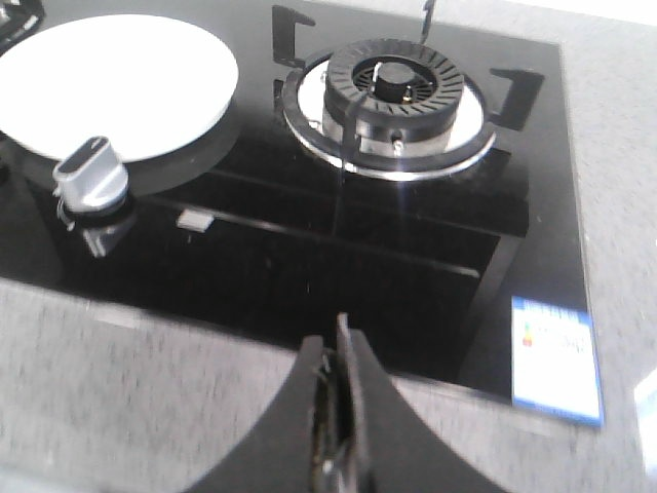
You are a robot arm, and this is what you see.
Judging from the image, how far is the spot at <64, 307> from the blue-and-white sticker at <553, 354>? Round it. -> 11 inches
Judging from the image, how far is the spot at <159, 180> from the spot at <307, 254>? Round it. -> 5 inches
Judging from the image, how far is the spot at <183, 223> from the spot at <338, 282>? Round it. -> 4 inches
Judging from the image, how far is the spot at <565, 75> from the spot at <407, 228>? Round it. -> 11 inches
